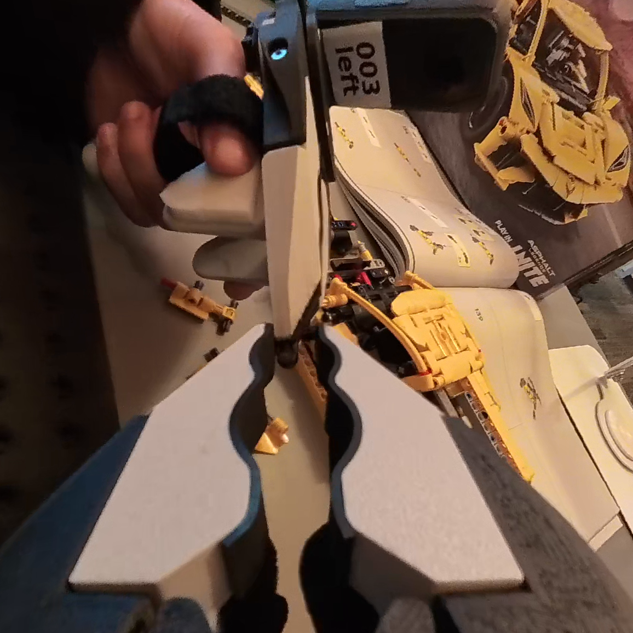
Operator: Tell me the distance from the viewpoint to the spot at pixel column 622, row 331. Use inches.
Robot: Measured from the camera, the spot at pixel column 622, row 331 is 113.1 inches away.
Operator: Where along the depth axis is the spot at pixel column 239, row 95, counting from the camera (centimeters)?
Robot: The spot at pixel column 239, row 95 is at a depth of 16.6 centimeters.
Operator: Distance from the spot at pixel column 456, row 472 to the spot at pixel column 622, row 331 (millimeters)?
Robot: The vector from the spot at pixel column 622, row 331 to the spot at pixel column 456, row 472 has a length of 3383 millimeters.
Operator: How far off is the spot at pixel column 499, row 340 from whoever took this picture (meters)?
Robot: Relative to the camera, the spot at pixel column 499, row 340 sits at a depth of 0.413 meters.
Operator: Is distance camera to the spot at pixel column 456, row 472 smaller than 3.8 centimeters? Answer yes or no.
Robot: no
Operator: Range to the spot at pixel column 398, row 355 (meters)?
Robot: In this image, the depth of the spot at pixel column 398, row 355 is roughly 0.278 meters.
